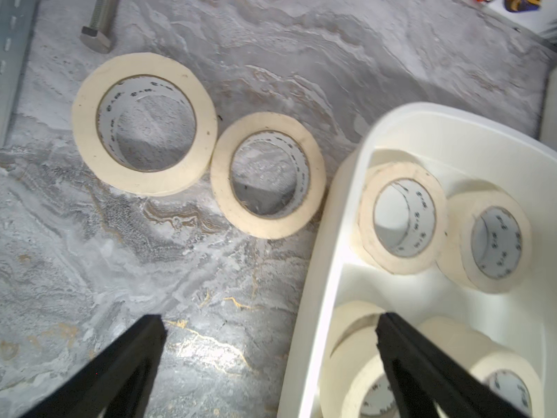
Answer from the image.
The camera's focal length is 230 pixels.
### Is the art tape roll at (x=135, y=76) positioned to the left or right of the gripper in this frame?
Going by the photo, left.

### Is the bolt positioned to the left or right of the gripper in this frame?
Going by the photo, left.

### How much do I need to move up or down, in my own frame, to center the gripper on the bolt? A rough figure will do.
It's 11 centimetres up.

### What distance separates the art tape roll at (x=135, y=76) from the camera? A rough figure will do.
Approximately 20 centimetres.

